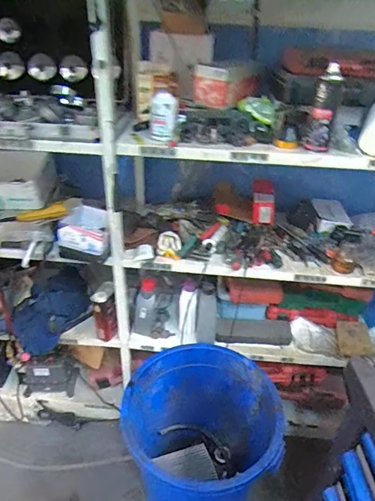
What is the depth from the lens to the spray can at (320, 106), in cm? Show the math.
Edge pixels: (338, 62), (313, 151)
True size parallel to the image plane ≈ 23.4 cm
Size in pixels = √((338 − 313)² + (151 − 62)²) = 92 px
Focal length ≈ 370 px
Depth = focal length × true size / size in pixels = 370 × 23.4 / 92 = 94.1 cm
